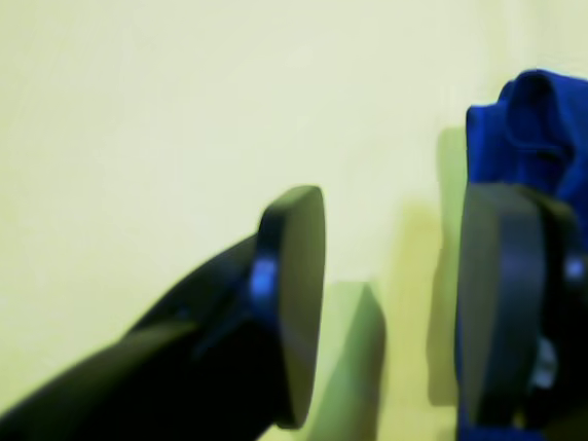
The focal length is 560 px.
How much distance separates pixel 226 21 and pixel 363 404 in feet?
0.399

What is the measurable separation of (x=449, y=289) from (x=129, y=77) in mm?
112

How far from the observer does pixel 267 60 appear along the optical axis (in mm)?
178

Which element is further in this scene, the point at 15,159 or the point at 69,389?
the point at 15,159

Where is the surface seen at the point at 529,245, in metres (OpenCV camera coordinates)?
(0.035, 0.004, 0.079)

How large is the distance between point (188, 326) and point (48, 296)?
0.100 m

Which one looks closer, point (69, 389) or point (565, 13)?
point (69, 389)

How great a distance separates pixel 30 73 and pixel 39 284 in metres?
0.060

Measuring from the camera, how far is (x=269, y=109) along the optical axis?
0.176m

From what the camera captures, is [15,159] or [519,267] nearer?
[519,267]

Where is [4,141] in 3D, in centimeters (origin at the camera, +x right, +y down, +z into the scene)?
(-7.7, -2.1, 17.7)

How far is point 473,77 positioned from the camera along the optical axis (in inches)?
6.89

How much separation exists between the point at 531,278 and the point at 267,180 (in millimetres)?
105

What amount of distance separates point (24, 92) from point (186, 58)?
1.77 inches

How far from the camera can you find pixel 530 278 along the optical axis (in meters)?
0.077

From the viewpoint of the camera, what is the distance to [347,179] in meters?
0.171

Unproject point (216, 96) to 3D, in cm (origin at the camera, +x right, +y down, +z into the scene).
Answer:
(-2.1, -3.6, 17.7)

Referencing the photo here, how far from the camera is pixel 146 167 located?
0.570 feet

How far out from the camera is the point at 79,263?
170 millimetres

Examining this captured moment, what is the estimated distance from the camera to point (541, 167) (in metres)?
0.151

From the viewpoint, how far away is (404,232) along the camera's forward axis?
0.549ft
